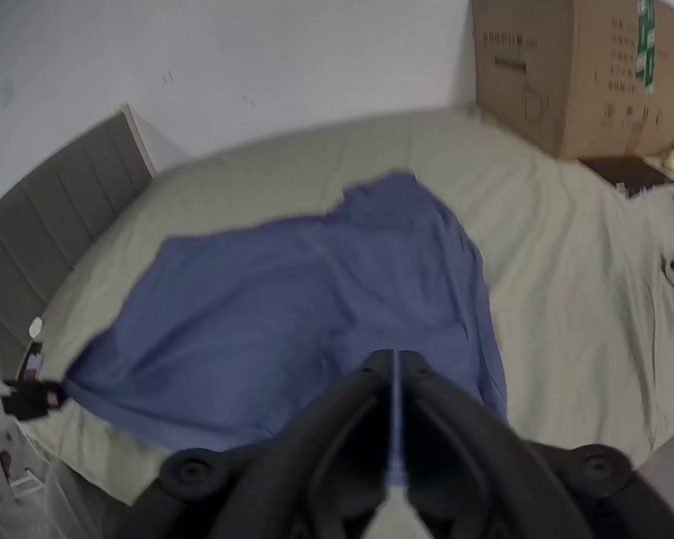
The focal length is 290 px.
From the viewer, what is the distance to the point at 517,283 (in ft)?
1.056

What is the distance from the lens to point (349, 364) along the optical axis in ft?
1.018

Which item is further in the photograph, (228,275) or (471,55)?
(471,55)

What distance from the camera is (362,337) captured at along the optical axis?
0.333 metres

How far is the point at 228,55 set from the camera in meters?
0.859

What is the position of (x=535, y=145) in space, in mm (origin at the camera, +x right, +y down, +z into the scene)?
(521, -325, 585)

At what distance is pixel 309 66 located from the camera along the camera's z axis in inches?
35.31

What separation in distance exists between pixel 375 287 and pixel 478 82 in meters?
1.007

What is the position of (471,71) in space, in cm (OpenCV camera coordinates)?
(50.6, -78.4, 85.7)

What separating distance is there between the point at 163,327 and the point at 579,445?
0.566 m

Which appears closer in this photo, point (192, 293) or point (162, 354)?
point (162, 354)

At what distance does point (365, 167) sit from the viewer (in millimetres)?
654

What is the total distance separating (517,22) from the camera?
466 millimetres

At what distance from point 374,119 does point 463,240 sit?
783mm

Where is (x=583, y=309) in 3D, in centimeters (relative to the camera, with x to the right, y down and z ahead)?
(29.8, 6.0, 26.3)

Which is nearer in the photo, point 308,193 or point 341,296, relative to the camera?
point 341,296

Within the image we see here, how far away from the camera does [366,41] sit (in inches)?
32.30

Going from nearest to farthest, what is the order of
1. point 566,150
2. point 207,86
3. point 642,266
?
point 642,266
point 566,150
point 207,86

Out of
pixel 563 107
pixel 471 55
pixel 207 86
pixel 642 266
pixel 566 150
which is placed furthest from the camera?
pixel 207 86

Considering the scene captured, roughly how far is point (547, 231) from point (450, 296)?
8.36 inches

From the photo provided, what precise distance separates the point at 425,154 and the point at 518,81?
393mm

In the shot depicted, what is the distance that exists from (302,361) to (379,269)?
0.166m

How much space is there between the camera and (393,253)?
1.378ft
